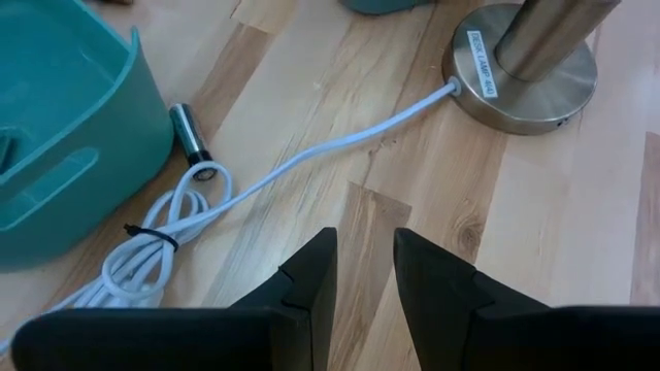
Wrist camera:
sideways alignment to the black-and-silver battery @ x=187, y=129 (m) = left 0.098
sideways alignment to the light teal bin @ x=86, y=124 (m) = left 0.105
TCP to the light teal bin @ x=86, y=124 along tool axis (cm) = 3.1
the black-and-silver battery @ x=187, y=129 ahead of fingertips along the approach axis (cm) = 10.2
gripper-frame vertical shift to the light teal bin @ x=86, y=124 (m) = up 0.035
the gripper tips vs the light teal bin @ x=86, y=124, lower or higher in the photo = lower
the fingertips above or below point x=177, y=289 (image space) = above
